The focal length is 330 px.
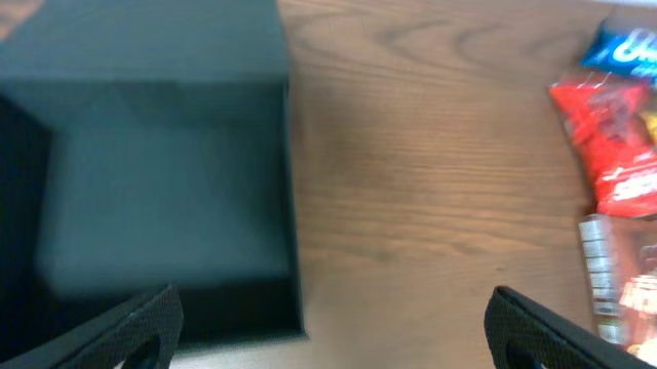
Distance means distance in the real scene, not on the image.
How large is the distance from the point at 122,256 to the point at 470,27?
0.437m

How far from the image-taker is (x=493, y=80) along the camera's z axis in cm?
38.1

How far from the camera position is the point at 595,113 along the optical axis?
363 mm

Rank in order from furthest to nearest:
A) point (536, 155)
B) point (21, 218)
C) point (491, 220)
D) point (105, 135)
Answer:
point (536, 155) > point (491, 220) > point (105, 135) > point (21, 218)

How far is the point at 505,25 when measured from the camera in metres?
0.409

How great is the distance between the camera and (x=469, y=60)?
383mm

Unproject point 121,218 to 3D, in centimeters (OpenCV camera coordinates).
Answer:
(-17.2, 2.8, 27.2)

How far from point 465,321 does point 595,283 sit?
5.83 inches

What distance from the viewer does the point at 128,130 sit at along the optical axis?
29.2 cm

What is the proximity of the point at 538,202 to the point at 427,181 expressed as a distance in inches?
4.93

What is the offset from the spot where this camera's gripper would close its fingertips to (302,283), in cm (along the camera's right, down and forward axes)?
(-2.4, 5.0, 18.8)

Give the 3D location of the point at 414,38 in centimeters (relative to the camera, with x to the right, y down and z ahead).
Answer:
(9.4, -16.7, 37.7)

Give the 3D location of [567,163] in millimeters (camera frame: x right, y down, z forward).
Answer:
(263, -24, 368)

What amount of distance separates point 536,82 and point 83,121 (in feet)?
1.557

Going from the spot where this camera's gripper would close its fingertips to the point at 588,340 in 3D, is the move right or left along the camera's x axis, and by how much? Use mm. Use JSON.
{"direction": "right", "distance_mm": 50}

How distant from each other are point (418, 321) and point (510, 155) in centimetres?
20.3

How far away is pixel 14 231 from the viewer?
23.9 centimetres

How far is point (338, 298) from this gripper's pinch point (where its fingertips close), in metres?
0.201

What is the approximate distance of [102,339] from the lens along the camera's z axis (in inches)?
2.54

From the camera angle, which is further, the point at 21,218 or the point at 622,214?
the point at 622,214

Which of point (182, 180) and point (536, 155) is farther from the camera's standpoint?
point (536, 155)

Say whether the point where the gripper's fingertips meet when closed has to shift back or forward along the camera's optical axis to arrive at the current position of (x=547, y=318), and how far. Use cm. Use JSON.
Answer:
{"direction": "back", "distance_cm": 2.3}

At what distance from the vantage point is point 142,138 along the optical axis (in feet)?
0.959

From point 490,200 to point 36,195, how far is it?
402mm

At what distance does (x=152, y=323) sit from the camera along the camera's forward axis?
3.22 inches

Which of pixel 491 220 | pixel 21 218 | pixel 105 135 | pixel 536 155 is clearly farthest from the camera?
pixel 536 155
